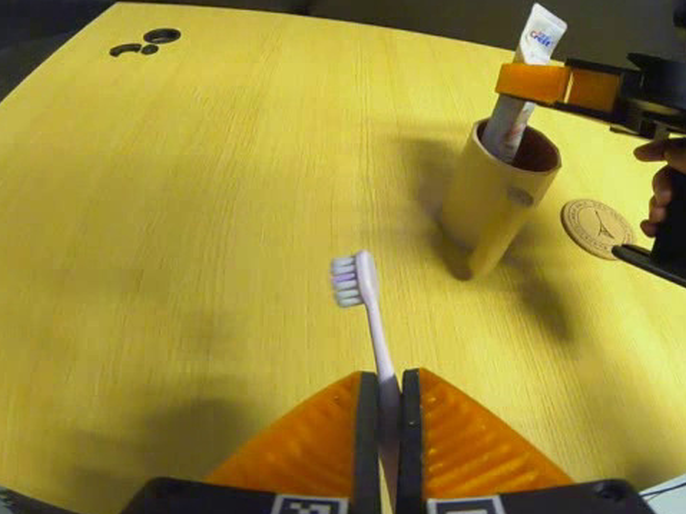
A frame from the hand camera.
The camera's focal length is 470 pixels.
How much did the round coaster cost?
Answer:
Can't tell from the photo.
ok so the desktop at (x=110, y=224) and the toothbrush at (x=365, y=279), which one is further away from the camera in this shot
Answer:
Ranking the desktop at (x=110, y=224) and the toothbrush at (x=365, y=279) by depth, the farther comes out as the desktop.
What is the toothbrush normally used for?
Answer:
It is used for cleaning teeth.
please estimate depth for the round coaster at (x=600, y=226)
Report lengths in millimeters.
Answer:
From the lens, the round coaster at (x=600, y=226) is about 435 mm away.
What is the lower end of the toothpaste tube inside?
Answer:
A cup.
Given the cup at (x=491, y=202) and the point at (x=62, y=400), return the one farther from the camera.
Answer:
Ranking the cup at (x=491, y=202) and the point at (x=62, y=400) by depth, the farther comes out as the cup at (x=491, y=202).
